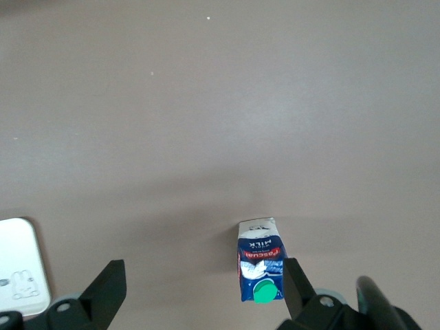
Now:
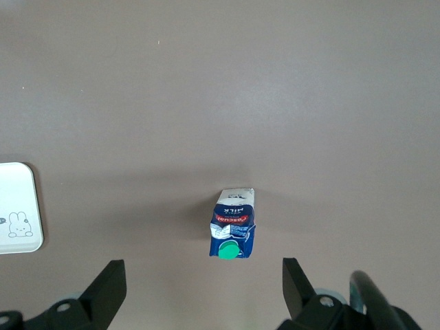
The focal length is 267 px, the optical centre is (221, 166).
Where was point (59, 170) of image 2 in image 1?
[61, 221]
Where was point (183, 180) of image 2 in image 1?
[194, 217]
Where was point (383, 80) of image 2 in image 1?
[401, 82]
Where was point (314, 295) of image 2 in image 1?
on the gripper
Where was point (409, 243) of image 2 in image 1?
out of view
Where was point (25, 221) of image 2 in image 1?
[30, 279]
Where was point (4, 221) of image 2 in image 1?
[7, 282]
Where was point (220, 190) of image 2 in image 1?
[237, 223]
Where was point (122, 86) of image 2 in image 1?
[118, 124]
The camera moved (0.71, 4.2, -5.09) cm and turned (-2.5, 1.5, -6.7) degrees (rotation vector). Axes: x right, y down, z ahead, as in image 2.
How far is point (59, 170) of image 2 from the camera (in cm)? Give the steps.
Same point in image 1: (61, 221)
Lens distortion: small
Without the rotation = (61, 221) rotated by (2.5, -1.5, 6.7) degrees = (48, 190)
Disparity in y = 190 - 170 = 20 px
Pixels from centre = 190 - 166 = 24 px
Depth = (focal length · move down - pixels from centre · move ahead) / disparity = (267 · 4.2 - 24 · (-5.09)) / 20 = (1121.4 - (-122.16)) / 20 = 1243.56 / 20 = 62.2 cm
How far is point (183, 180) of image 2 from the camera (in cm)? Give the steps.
Same point in image 1: (194, 217)
Lens distortion: small
Without the rotation = (194, 217) rotated by (2.5, -1.5, 6.7) degrees = (182, 201)
Disparity in y = 201 - 180 = 21 px
Pixels from centre = 201 - 166 = 35 px
Depth = (focal length · move down - pixels from centre · move ahead) / disparity = (267 · 4.2 - 35 · (-5.09)) / 21 = (1121.4 - (-178.15)) / 21 = 1299.55 / 21 = 61.9 cm
